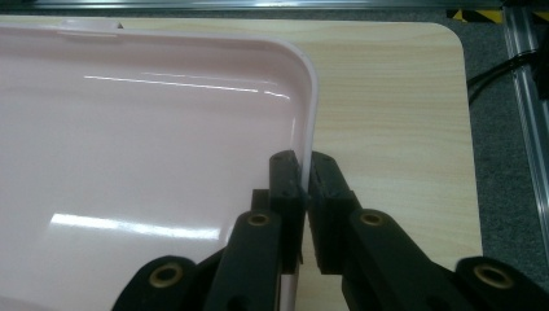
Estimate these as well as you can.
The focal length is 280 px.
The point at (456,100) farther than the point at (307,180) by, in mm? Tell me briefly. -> Just about 121 millimetres.
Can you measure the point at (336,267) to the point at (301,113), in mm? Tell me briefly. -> Roughly 101 millimetres.
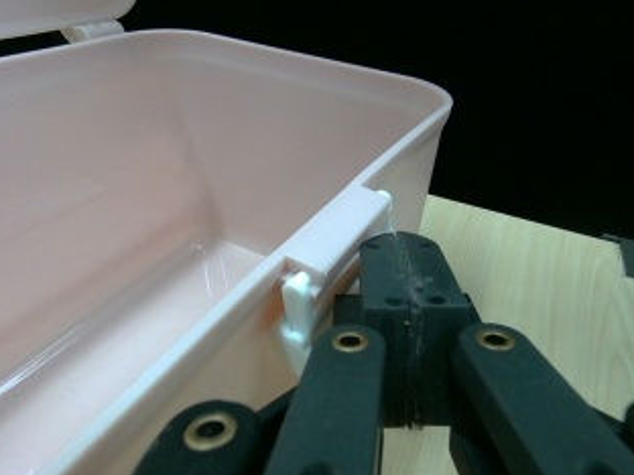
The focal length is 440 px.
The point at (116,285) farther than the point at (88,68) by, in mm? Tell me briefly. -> Just about 42 millimetres.
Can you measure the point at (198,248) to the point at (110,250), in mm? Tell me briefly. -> Roughly 53 millimetres.
